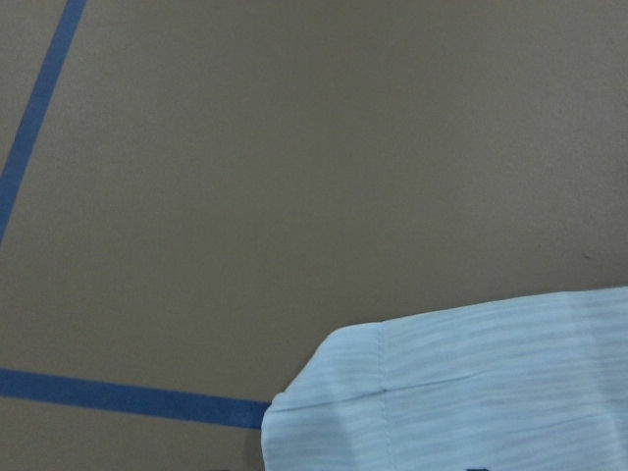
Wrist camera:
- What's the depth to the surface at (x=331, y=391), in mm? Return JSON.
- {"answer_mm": 174}
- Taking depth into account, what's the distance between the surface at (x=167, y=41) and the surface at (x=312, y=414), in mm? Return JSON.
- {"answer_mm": 192}
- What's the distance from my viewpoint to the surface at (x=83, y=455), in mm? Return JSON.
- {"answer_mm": 171}
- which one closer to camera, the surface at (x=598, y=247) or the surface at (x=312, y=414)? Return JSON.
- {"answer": "surface at (x=312, y=414)"}
